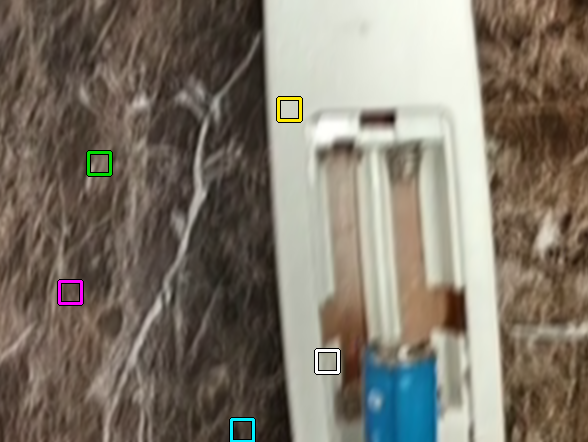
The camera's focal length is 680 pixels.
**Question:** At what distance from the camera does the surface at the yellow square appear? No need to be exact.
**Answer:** About 0.11 m

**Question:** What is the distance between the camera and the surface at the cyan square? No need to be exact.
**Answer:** About 0.28 m

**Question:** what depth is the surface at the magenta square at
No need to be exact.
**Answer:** About 0.34 m

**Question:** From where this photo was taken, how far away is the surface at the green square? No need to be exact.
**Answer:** About 0.35 m

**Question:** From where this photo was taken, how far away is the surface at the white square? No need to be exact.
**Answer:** About 0.11 m

